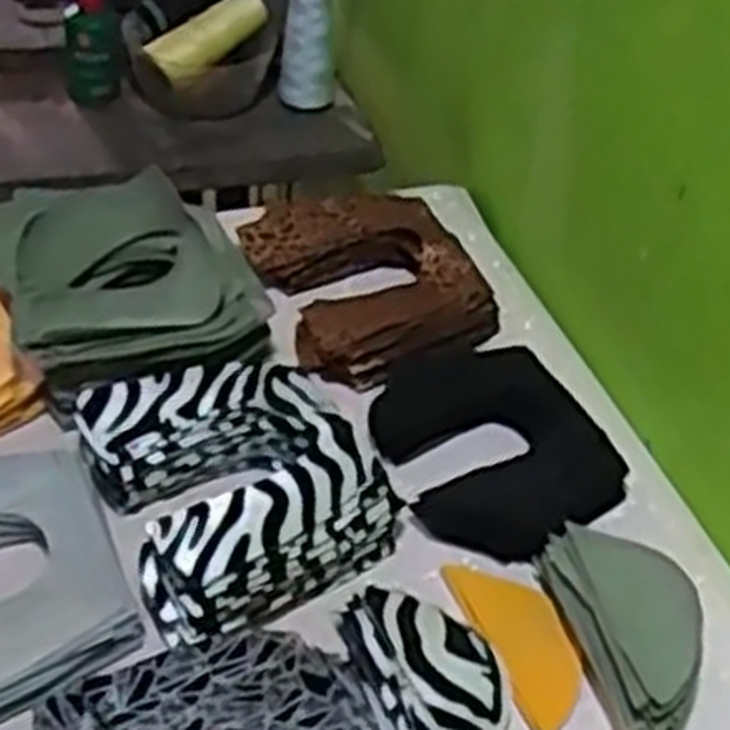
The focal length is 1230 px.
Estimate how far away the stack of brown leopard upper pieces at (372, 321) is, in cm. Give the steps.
Opposite edges: (285, 200), (376, 386)
True size ≈ 14.4 cm
Size in the image = √((376 - 285)² + (386 - 200)²) = 207 px
Distance = focal length × true size / size in the image = 1230 × 14.4 / 207 = 85.6 cm
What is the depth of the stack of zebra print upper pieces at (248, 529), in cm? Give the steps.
Opposite edges: (193, 365), (294, 609)
True size ≈ 14.8 cm
Size in the image = √((294 - 193)² + (609 - 365)²) = 264 px
Distance = focal length × true size / size in the image = 1230 × 14.8 / 264 = 69.0 cm
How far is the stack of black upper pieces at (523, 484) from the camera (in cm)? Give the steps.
Opposite edges: (412, 356), (539, 554)
True size ≈ 14.7 cm
Size in the image = √((539 - 412)² + (554 - 356)²) = 235 px
Distance = focal length × true size / size in the image = 1230 × 14.7 / 235 = 76.9 cm
